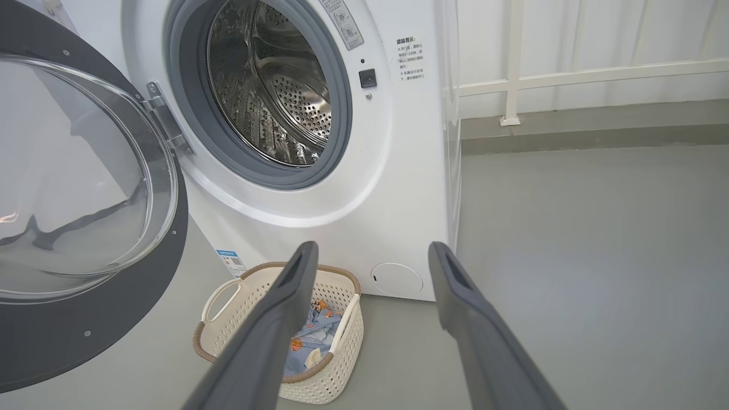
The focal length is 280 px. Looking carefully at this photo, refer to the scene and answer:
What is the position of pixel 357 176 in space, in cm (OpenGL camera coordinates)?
(-1.0, 4.7, -44.9)

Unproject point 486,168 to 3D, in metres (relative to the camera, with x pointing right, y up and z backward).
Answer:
(0.426, 0.129, -0.964)

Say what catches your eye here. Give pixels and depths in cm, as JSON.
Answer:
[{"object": "white railing", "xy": [570, 78], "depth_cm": 89.4}]

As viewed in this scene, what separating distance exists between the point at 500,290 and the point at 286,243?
0.442 metres

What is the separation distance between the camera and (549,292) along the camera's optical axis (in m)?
0.526

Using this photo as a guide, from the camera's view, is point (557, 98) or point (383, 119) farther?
point (557, 98)

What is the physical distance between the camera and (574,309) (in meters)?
0.486

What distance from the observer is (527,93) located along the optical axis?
3.387 ft

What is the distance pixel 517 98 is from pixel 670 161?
0.499 meters

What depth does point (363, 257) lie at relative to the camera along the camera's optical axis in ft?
1.734

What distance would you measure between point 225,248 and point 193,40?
1.452 feet

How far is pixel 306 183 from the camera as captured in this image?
1.622 feet

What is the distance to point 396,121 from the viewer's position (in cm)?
36.1

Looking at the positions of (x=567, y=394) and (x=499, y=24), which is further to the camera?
(x=499, y=24)

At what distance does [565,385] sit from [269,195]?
0.574 metres

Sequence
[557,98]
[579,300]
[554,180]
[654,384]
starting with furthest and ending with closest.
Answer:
[557,98] > [554,180] > [579,300] > [654,384]

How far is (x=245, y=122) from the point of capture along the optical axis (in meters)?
0.560

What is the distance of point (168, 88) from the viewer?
45.7cm
